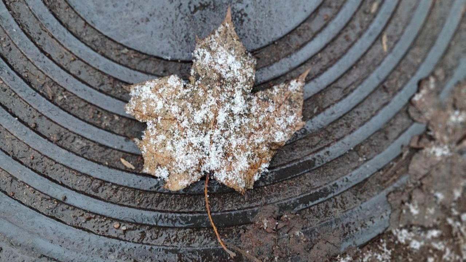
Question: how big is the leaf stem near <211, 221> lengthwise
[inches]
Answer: About 2.4 inches.

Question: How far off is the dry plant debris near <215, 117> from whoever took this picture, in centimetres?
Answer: About 30.5 centimetres.

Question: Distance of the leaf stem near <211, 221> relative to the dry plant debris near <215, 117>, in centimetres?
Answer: About 7.6 centimetres.

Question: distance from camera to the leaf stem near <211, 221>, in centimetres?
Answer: About 31.7 centimetres.

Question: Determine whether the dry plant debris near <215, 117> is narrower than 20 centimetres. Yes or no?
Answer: Yes.

